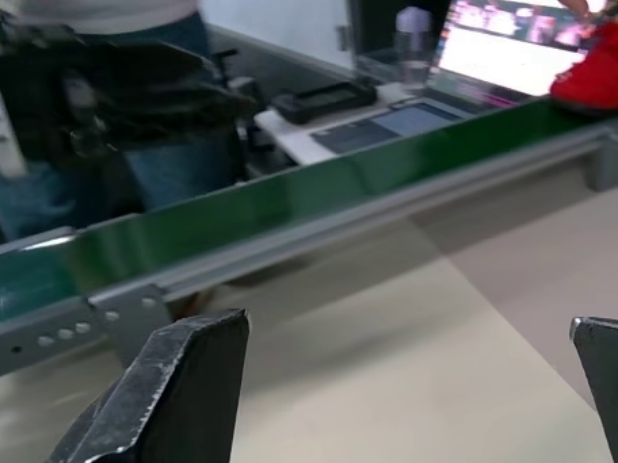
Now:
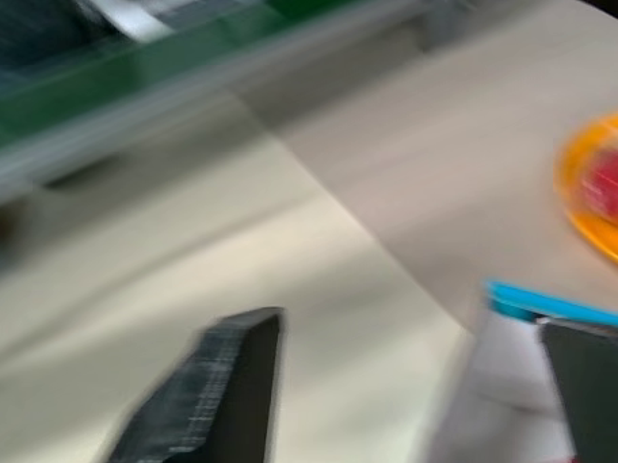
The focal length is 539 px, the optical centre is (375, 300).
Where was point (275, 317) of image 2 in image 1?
on the gripper
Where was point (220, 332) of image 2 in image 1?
on the gripper
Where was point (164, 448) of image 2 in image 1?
on the gripper
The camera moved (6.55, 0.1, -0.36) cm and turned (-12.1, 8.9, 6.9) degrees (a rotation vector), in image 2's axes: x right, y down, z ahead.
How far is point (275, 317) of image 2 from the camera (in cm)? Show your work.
Same point in image 1: it moves with the camera, so can't triangulate
Depth ≈ 9.8 cm
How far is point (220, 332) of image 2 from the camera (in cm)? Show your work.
Same point in image 1: it moves with the camera, so can't triangulate
Depth ≈ 8.1 cm
